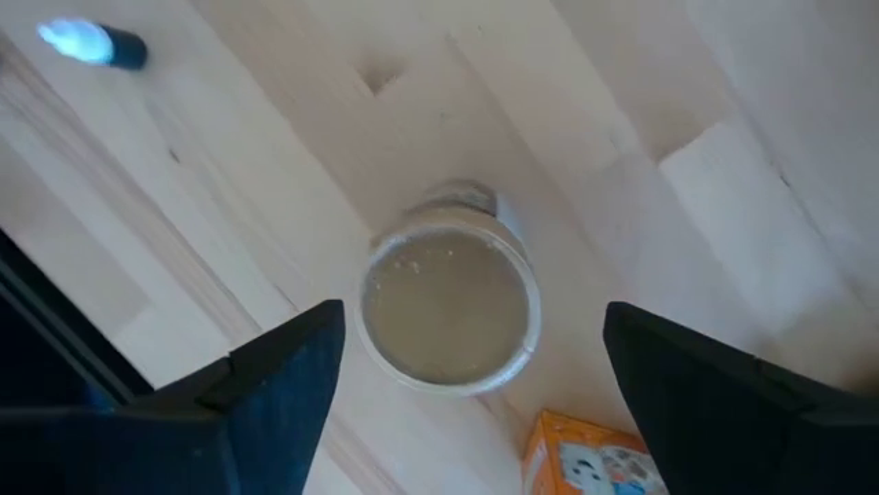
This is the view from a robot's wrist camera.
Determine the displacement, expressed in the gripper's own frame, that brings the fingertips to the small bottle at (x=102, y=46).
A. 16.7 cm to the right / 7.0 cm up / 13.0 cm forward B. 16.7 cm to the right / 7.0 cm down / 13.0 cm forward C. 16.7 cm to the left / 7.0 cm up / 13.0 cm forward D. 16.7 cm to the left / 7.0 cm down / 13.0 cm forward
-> C.
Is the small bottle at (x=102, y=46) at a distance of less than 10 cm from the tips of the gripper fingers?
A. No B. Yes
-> A.
